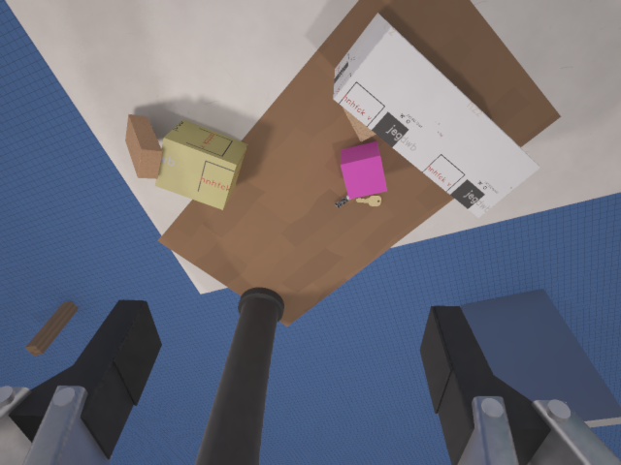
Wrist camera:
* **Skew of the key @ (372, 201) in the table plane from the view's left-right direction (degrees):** 1
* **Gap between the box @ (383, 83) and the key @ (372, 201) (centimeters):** 10
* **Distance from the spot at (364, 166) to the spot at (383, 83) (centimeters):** 17
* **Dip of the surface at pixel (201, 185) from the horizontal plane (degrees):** 0
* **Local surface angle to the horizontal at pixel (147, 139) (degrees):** 90
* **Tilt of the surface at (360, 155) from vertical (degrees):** 1
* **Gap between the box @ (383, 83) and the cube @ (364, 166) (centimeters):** 4
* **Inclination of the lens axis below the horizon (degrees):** 57
